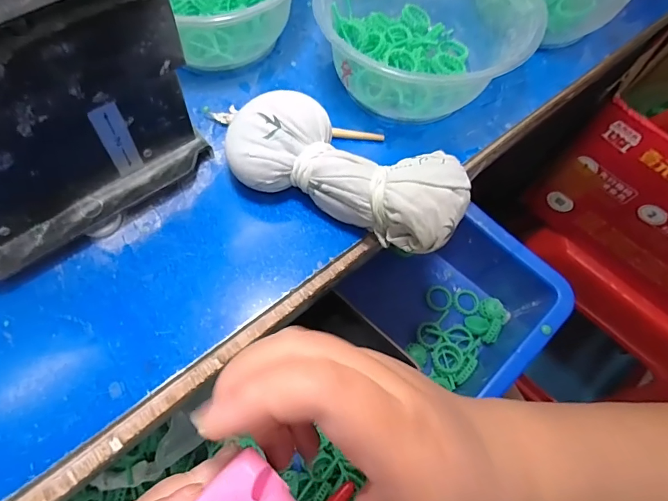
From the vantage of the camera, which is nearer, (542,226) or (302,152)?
(302,152)

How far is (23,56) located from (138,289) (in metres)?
0.123

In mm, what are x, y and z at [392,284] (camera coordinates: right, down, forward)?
(52, 31, 391)

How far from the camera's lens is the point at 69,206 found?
0.225m

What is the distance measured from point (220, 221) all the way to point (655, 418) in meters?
0.256

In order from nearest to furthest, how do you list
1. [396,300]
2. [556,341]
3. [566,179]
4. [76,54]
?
[76,54], [396,300], [566,179], [556,341]

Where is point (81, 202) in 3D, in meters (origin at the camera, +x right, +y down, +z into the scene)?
(-0.145, -0.028, 0.228)

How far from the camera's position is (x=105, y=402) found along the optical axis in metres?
0.200

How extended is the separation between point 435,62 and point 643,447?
0.241 m

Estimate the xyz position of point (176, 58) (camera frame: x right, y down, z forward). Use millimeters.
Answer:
(-78, -94, 198)

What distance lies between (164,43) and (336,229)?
13.3 centimetres

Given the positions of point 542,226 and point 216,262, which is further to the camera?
point 542,226

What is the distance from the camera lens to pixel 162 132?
0.762ft

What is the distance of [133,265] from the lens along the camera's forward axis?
23.1 centimetres

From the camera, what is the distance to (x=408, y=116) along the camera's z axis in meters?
0.285

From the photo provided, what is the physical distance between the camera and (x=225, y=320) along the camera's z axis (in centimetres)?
22.3

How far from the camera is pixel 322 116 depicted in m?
0.243

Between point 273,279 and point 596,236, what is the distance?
18.89 inches

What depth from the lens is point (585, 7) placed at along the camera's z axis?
1.032ft

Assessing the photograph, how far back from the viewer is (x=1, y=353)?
0.203 meters

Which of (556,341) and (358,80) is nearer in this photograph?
(358,80)

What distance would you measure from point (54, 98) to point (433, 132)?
0.731 ft

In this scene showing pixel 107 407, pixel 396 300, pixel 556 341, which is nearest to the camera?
pixel 107 407
